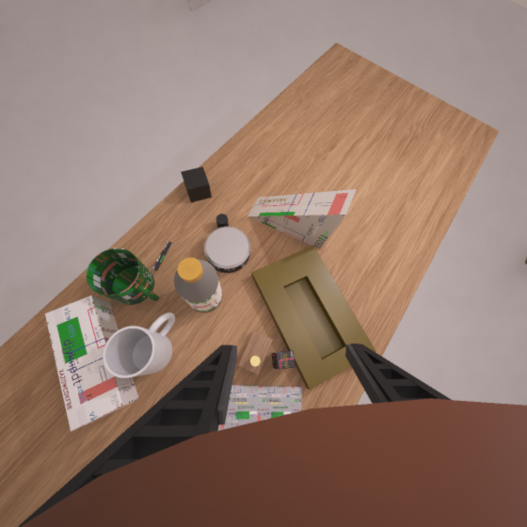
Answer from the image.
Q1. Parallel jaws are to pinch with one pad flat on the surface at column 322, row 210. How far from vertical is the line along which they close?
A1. ~39°

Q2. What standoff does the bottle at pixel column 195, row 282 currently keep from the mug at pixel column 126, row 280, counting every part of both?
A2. ~3.9 cm

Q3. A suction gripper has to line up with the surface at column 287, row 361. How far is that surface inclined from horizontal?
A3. ~0°

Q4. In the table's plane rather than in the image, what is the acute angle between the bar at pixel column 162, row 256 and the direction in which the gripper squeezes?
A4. ~71°

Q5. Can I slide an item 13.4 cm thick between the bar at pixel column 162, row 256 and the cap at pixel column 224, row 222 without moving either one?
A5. no

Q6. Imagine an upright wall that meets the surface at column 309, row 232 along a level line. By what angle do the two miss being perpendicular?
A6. ~90°

